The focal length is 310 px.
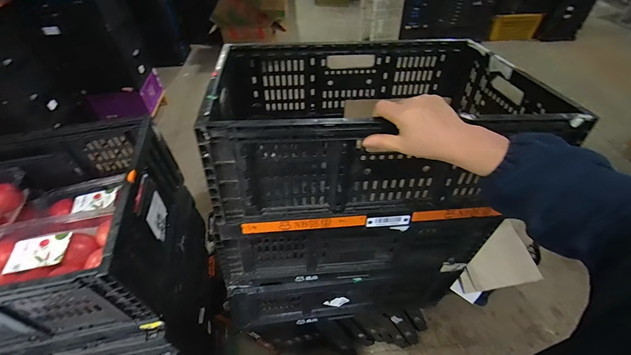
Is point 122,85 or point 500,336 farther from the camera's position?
point 122,85

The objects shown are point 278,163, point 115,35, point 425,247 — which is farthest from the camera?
point 115,35

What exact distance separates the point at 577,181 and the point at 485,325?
1.45 m

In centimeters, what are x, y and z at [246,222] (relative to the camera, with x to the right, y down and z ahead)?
(-11.5, 7.5, 52.5)

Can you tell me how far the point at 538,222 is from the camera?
0.37m

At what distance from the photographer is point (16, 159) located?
0.71 metres

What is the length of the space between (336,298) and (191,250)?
407 mm

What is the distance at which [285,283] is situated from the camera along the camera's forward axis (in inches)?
28.79

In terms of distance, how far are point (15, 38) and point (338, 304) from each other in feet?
7.50

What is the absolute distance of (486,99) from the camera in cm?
71.4

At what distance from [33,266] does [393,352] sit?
52.17 inches

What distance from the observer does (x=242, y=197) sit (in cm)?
50.1

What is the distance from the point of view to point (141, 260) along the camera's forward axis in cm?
56.5

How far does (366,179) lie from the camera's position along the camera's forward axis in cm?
51.6

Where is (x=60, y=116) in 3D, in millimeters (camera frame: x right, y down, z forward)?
(-1693, -405, 2095)

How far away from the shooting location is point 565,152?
36.3 cm

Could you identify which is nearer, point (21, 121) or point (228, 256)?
point (228, 256)

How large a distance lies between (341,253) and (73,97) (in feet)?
8.07

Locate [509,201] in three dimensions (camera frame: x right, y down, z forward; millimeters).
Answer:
(238, 29, 380)

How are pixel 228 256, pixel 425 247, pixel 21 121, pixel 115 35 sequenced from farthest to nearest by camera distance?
pixel 115 35, pixel 21 121, pixel 425 247, pixel 228 256

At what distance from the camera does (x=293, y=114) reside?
825 mm

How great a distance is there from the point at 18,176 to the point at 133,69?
1.97 m

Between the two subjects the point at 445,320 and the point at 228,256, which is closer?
the point at 228,256
